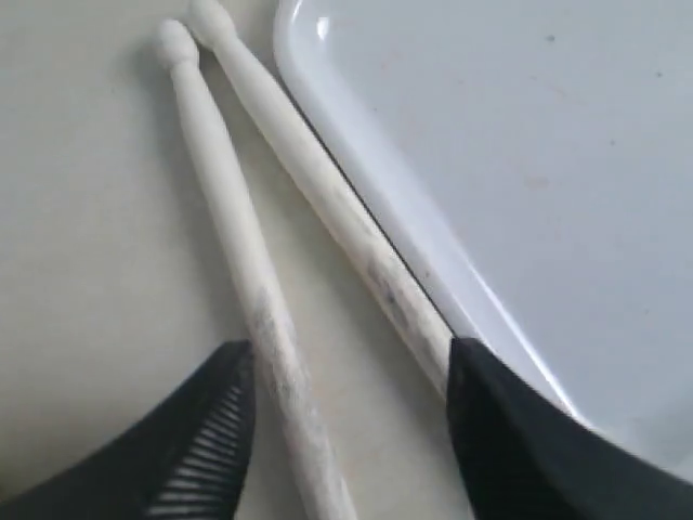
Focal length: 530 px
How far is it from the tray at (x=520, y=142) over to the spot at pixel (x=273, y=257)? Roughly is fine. approx. 9 centimeters
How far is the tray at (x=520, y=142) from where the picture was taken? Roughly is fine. approx. 17 centimeters
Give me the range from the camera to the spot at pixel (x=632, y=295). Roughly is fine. approx. 17 centimeters
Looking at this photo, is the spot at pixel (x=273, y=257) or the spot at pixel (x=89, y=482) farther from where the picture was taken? the spot at pixel (x=273, y=257)
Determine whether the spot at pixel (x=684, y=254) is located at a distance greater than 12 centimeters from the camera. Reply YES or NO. YES
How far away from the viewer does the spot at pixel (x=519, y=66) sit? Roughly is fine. approx. 18 centimeters
